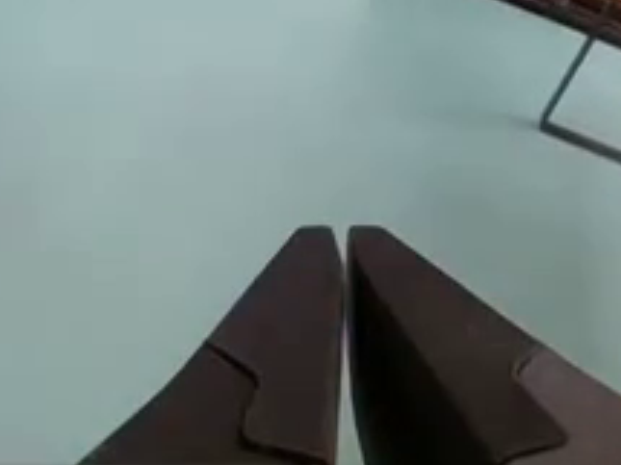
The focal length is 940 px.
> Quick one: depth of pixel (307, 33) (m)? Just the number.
0.552
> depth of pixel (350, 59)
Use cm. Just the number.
54.6
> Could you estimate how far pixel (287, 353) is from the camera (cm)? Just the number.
7.6
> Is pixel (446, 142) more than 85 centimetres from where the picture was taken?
No.
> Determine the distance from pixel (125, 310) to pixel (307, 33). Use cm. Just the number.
25.4
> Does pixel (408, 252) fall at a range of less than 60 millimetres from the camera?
No.
